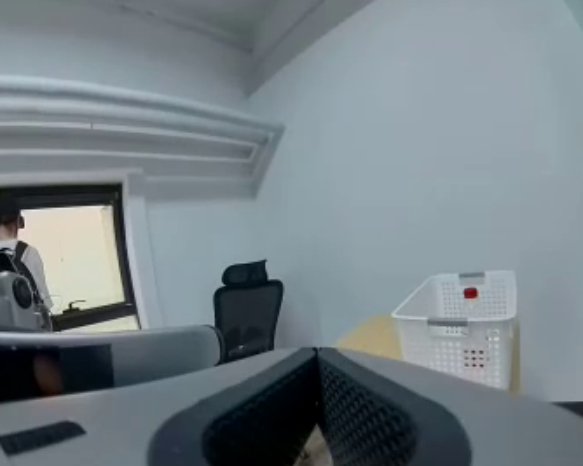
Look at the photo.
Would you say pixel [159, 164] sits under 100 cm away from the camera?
No

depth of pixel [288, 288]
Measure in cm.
204.5

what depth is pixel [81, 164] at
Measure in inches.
55.1

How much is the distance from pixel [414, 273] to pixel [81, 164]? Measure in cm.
205.7

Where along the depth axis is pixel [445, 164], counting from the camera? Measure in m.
1.137

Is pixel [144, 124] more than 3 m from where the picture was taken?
No

